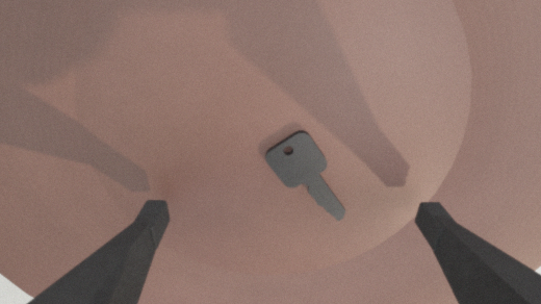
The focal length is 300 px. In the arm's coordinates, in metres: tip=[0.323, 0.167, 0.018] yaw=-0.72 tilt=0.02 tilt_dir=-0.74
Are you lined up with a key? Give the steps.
Key: pixel (304, 170)
Where the gripper would land: (291, 198)
Offset right in the image: about 0.005 m
Offset up in the image: about 0.016 m
Image right, in the arm's axes = (cos(yaw), sin(yaw)) = (cos(-0.72), sin(-0.72)) = (0.752, -0.659)
Image up, in the arm's axes = (-sin(yaw), cos(yaw)) = (0.659, 0.752)
Move = offset right * image right + offset up * image up = 0.005 * (0.752, -0.659) + 0.016 * (0.659, 0.752) = (0.014, 0.009) m
Goal = tip + move = (0.323, 0.167) + (0.014, 0.009) = (0.337, 0.176) m
Distance to move = sqrt(0.014^2 + 0.009^2) = 0.017 m
Lined up (within 0.02 m)? 0.017 < 0.02, so yes
